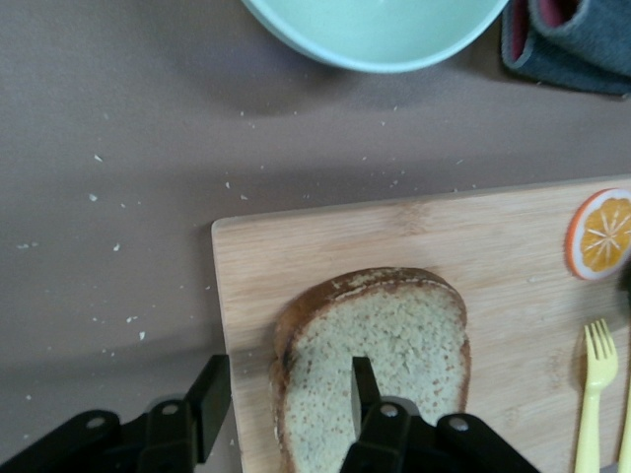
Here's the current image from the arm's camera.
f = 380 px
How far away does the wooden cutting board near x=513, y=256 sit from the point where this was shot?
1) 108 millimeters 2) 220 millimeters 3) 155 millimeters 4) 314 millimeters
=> 2
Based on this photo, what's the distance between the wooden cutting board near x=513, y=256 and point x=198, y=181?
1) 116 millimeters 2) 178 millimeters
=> 2
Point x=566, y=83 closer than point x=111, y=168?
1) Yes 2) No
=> 2
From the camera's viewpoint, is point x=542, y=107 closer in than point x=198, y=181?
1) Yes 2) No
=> 2
